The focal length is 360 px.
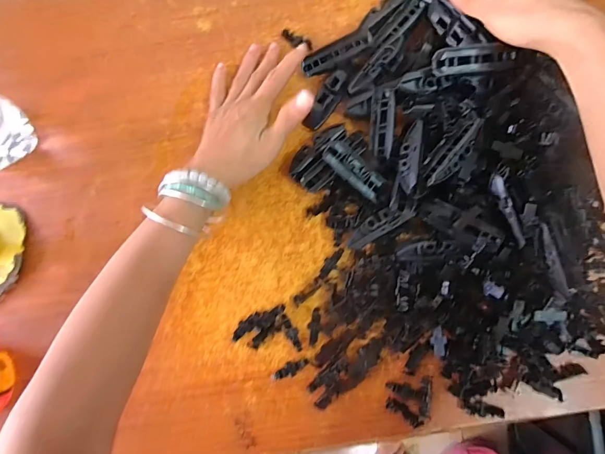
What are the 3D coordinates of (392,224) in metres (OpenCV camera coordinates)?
(0.082, -0.002, 0.329)

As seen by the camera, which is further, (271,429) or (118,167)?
(118,167)

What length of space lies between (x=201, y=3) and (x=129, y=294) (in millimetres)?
319

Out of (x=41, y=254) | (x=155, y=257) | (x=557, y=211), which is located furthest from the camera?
(x=41, y=254)

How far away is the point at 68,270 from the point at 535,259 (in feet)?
1.42

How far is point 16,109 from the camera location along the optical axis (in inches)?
14.46

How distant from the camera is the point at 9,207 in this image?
1.204 feet

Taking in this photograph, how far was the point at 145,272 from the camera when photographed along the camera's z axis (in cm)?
26.0

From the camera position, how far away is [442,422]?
32.1 cm

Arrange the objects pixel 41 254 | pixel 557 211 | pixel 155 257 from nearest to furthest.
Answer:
pixel 155 257 → pixel 557 211 → pixel 41 254

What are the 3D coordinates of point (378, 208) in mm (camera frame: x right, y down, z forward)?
(71, -17, 339)

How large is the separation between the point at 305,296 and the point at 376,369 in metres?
0.09

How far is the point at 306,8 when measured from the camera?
0.39m

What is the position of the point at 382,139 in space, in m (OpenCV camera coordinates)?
(0.075, -0.083, 0.342)

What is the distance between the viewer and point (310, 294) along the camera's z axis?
341mm

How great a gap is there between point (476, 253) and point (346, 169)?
0.434 feet

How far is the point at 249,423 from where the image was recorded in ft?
1.08

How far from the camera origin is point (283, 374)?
1.075 feet

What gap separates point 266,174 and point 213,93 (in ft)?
0.32

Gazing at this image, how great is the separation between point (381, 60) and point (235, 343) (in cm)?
30.0

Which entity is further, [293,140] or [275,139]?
[293,140]

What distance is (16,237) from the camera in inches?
14.10

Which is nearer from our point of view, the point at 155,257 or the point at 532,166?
the point at 155,257
